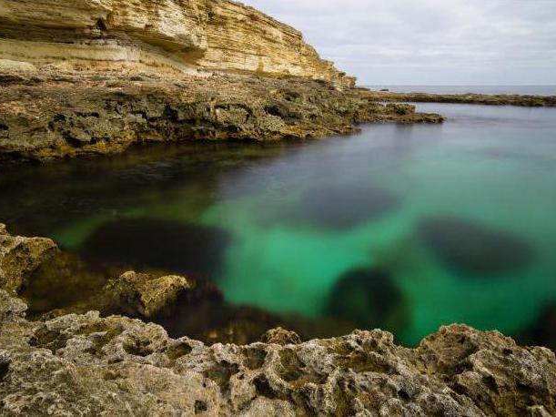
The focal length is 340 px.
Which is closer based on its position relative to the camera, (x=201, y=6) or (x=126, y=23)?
(x=126, y=23)

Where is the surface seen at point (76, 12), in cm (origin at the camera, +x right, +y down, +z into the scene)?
(-922, -900, 1612)

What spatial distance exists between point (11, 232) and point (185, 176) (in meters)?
6.08

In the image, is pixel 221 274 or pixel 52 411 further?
pixel 221 274

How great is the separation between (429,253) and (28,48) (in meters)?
19.4

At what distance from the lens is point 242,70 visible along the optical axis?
3035cm

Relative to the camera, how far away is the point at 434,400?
3.08 metres

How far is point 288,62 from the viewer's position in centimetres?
3642

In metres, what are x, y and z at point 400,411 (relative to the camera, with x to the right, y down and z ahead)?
(1.09, 1.81, 3.01)

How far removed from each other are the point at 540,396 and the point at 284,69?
36.4 metres

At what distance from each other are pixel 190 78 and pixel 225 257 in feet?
58.0

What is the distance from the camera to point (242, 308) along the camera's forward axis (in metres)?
5.94

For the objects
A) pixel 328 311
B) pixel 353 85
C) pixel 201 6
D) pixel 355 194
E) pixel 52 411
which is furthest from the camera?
pixel 353 85

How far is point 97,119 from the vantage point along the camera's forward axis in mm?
15328

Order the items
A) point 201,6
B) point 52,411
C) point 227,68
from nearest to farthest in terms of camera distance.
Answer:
point 52,411, point 201,6, point 227,68

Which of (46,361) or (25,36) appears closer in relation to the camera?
(46,361)

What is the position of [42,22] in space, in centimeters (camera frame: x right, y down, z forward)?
(-1052, -832, 1575)

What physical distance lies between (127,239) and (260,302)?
13.0ft

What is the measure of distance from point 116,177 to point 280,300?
30.5 feet

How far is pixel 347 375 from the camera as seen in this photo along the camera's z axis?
3.41 metres

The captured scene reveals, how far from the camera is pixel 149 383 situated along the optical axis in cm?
324

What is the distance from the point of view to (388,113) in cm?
3097

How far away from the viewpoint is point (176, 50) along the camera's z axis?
23.3 meters
